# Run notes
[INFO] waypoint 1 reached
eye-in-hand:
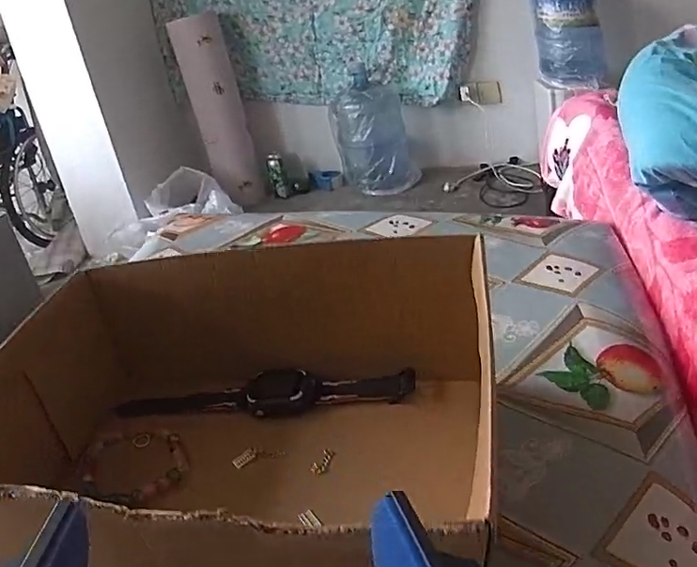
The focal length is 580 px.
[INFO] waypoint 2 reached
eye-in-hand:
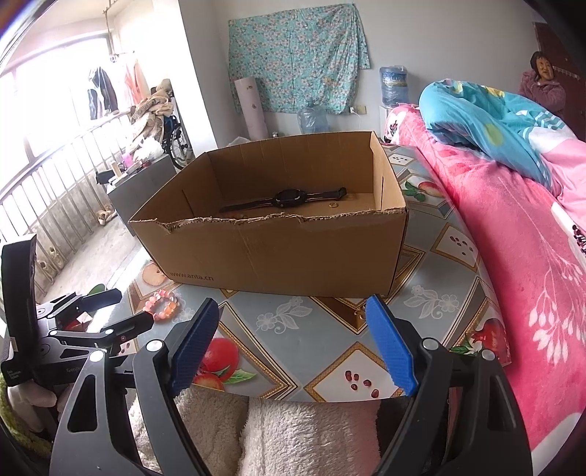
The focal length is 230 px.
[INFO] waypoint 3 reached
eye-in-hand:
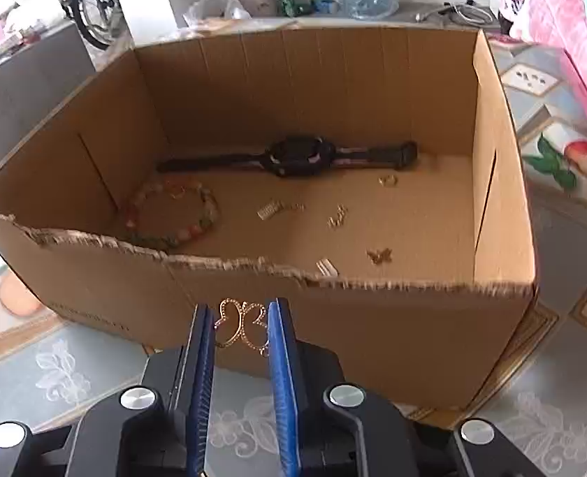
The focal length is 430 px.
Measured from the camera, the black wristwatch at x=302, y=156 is 34.8cm away.
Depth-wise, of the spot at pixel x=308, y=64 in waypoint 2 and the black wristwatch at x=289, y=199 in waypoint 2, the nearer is the black wristwatch at x=289, y=199 in waypoint 2.
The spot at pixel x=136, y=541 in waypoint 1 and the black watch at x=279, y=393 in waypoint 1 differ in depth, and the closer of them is the spot at pixel x=136, y=541 in waypoint 1.
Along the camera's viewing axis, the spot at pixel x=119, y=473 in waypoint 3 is 6.0cm out.
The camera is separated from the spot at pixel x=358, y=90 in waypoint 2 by 170.3cm.
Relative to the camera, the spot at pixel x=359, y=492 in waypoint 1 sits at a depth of 33.1cm.
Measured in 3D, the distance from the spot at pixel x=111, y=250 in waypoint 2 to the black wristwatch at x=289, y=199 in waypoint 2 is 172.1cm.
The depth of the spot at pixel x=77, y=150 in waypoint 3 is 30.0cm.
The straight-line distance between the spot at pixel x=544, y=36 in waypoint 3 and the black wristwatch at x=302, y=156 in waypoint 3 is 48.4cm.
